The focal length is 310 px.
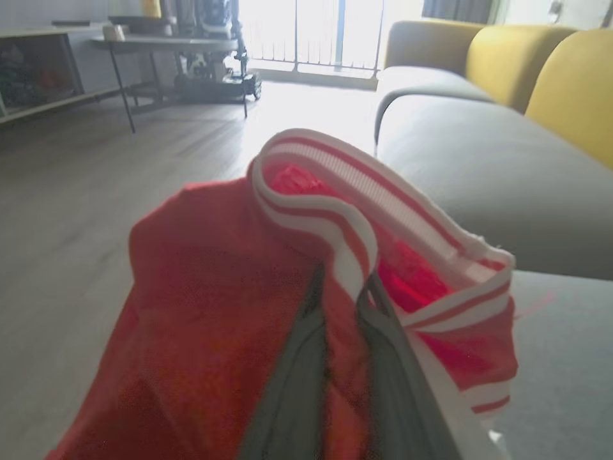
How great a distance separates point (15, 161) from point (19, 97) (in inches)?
15.59

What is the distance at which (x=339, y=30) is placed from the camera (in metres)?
2.909

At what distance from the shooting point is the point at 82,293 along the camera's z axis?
809 mm

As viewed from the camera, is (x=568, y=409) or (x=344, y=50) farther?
(x=344, y=50)

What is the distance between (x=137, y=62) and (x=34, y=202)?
146.7 centimetres

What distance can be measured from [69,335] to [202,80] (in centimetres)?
207.0

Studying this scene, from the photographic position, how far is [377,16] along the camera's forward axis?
2.792m

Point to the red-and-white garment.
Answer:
(202, 287)

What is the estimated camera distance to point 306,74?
3.041 metres

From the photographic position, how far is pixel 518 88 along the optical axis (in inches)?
47.71

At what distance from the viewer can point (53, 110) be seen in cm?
204.0

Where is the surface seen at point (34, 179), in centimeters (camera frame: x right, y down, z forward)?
(-105.4, -19.5, 128.2)

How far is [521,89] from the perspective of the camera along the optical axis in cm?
120.4

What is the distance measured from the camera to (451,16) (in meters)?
2.516

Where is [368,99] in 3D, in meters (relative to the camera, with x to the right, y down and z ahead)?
(0.517, -1.106, 2.581)

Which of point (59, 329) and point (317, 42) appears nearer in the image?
point (59, 329)

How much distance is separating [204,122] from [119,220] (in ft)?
3.482

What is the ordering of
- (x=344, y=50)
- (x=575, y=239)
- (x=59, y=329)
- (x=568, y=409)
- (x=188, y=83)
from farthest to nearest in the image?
(x=344, y=50) > (x=188, y=83) > (x=59, y=329) > (x=575, y=239) > (x=568, y=409)
